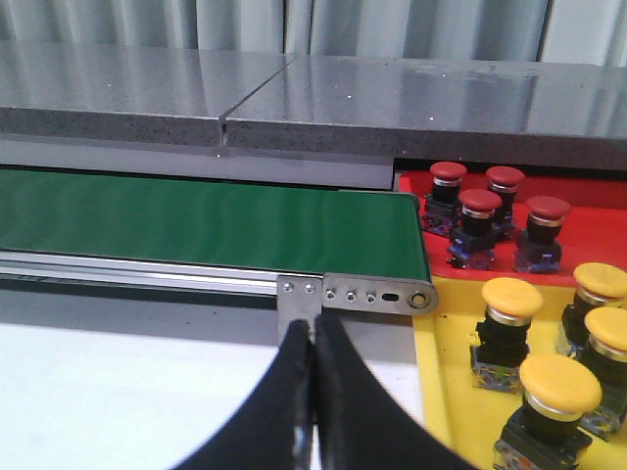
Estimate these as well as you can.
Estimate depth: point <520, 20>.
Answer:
Around 113.1 cm.
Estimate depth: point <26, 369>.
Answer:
Around 35.6 cm.
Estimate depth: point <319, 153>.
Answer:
Around 62.5 cm.
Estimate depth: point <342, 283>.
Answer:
Around 34.2 cm.
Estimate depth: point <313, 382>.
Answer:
Around 9.1 cm.
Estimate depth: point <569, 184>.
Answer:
Around 59.8 cm.
